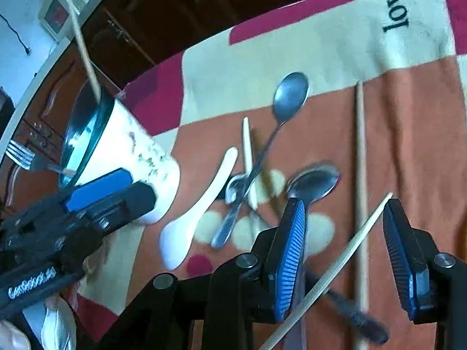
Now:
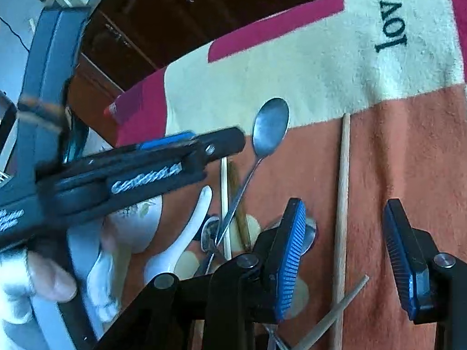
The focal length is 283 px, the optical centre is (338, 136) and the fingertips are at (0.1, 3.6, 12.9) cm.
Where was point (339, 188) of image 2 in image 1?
[357, 139]
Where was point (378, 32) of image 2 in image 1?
[385, 16]
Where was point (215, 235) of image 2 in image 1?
[240, 190]
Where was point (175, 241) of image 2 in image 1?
[196, 203]
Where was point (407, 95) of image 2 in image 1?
[410, 65]
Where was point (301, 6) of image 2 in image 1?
out of view
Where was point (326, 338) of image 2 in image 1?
[352, 261]
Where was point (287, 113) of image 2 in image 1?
[306, 84]
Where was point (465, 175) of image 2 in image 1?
[461, 123]
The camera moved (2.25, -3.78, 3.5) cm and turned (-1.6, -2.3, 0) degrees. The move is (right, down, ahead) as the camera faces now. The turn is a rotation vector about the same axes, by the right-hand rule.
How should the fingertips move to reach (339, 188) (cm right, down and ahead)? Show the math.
Same point in image 1: (357, 139)
Lens distortion: small
With the camera's turn undone = (357, 139) rotated by (1.6, 2.3, 0) degrees = (368, 131)
Disparity in y = 131 - 188 = -57 px
Pixels from centre = 131 - 136 = -5 px
Depth = (focal length × move down - pixels from centre × move ahead) / disparity = (283 × (-3.78) - (-5) × 3.5) / (-57) = (-1069.74 - (-17.5)) / (-57) = -1052.24 / (-57) = 18.5 cm
Right of the camera = (x - centre x) × depth / focal length = (339 - 338) × 18.5 / 283 = 0.1 cm
Down from the camera = (y - centre y) × depth / focal length = (188 - 136) × 18.5 / 283 = 3.4 cm
From the fingertips = (right, down, depth) - fingertips = (0.1, 3.4, 18.5) - (0.1, 3.6, 12.9) = (0.0, -0.2, 5.6) cm
Between the fingers? no
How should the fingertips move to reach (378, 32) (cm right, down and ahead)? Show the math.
Same point in image 1: (385, 16)
Lens distortion: too large to triangulate
Estimated depth ≈ 19.9 cm
Right of the camera ≈ 3.0 cm
Down from the camera ≈ -7.8 cm
From the fingertips = (right, down, depth) - fingertips = (3.0, -7.8, 19.9) - (0.1, 3.6, 12.9) = (2.9, -11.4, 7.0) cm
Between the fingers? no
